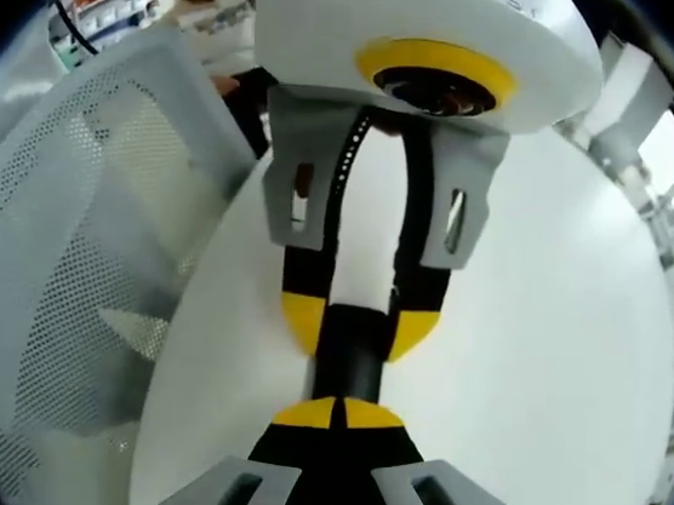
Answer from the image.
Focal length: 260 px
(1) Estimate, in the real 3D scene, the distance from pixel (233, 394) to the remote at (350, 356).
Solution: Looks like 7.5 cm.
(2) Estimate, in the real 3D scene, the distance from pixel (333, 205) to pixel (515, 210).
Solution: Looks like 23.5 cm.
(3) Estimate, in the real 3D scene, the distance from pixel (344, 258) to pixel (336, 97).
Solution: Looks like 11.9 cm.
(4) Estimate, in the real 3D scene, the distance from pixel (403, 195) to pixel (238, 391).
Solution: Looks like 19.5 cm.
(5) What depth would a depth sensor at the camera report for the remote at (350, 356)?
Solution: Approximately 13.1 cm.
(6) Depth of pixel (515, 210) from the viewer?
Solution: Estimated at 22.9 cm.
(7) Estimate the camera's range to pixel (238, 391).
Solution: 12.8 cm from the camera.
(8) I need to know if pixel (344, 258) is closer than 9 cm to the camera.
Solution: no
